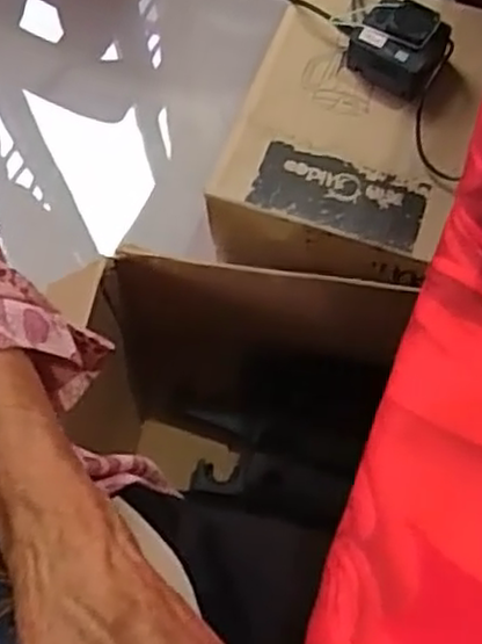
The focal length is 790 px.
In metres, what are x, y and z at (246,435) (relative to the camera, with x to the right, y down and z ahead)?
(0.007, 0.109, 0.811)

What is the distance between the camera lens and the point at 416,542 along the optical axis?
0.308 meters

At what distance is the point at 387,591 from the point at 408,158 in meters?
0.548

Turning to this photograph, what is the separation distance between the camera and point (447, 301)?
1.149 ft

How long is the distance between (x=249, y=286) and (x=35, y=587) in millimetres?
467

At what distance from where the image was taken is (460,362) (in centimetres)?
33.5

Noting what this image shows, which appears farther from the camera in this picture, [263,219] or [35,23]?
[35,23]

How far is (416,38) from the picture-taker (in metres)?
0.764

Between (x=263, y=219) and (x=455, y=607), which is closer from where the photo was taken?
(x=455, y=607)

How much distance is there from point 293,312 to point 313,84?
253mm

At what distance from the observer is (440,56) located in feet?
2.526

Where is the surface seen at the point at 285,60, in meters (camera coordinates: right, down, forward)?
(0.048, -0.283, 0.831)

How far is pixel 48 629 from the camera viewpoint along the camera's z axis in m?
0.240

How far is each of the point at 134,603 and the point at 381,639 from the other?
0.097m

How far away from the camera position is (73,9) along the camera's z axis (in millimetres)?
1555

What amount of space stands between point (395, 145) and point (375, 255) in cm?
12.5

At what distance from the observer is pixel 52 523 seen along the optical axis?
0.845 feet

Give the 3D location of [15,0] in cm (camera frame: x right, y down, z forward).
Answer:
(-44.7, -63.7, 153.2)

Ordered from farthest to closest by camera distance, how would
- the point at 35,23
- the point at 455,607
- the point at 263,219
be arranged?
the point at 35,23 → the point at 263,219 → the point at 455,607

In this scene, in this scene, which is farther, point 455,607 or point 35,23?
point 35,23

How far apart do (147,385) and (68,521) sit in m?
0.587

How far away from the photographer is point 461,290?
349 mm

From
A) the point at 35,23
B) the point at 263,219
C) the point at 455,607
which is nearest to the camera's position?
the point at 455,607
